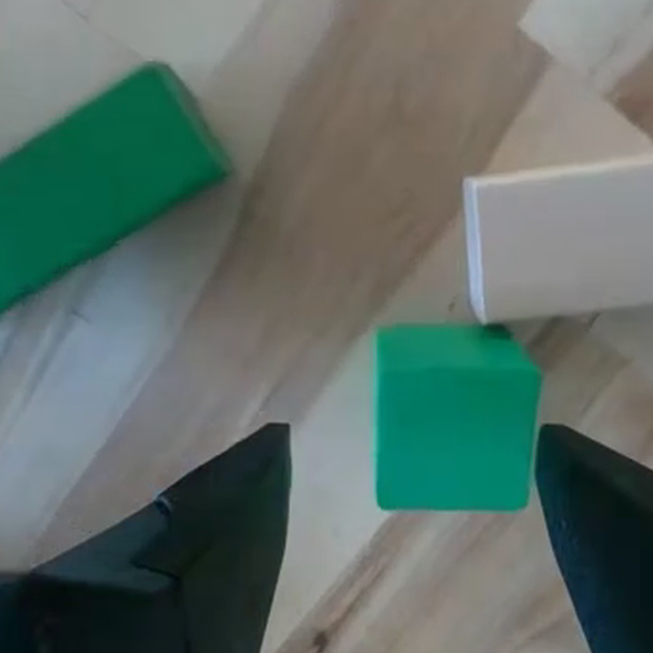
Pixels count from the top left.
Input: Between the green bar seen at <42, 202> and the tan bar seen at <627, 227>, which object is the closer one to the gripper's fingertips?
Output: the tan bar
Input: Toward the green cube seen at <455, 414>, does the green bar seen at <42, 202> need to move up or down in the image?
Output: down
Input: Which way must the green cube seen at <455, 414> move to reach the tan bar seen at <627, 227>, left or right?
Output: right
